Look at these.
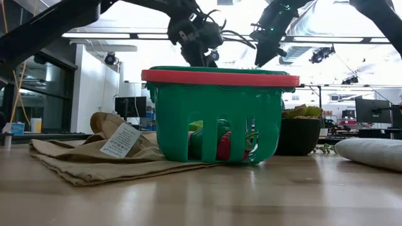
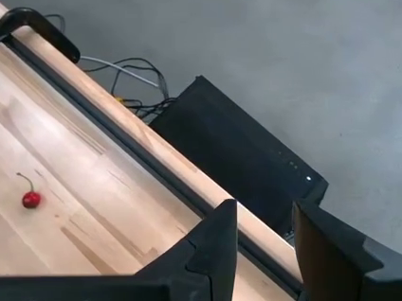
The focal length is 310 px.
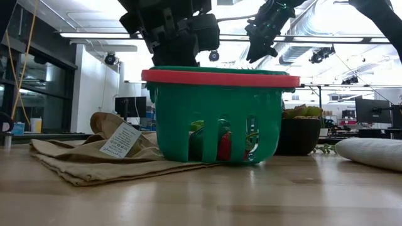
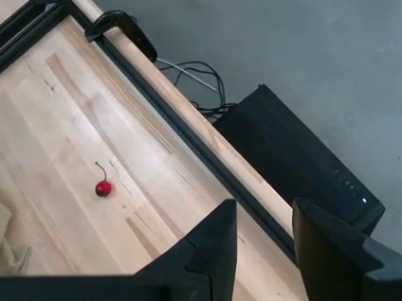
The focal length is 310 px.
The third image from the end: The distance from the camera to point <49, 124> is 494 millimeters.
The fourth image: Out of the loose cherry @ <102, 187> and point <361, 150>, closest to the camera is the loose cherry @ <102, 187>.
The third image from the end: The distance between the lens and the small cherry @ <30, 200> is 454 millimeters.
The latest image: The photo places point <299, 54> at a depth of 1440 millimeters.
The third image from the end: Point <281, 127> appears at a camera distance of 1315 millimeters.
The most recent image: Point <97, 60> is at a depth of 574 millimeters.
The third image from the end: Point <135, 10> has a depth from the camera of 1666 millimeters.
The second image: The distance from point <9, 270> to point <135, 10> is 1516 millimeters.
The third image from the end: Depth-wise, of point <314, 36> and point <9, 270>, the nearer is point <9, 270>.
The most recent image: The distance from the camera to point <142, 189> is 464 millimeters.
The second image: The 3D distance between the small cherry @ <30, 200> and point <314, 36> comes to 1374 millimeters.
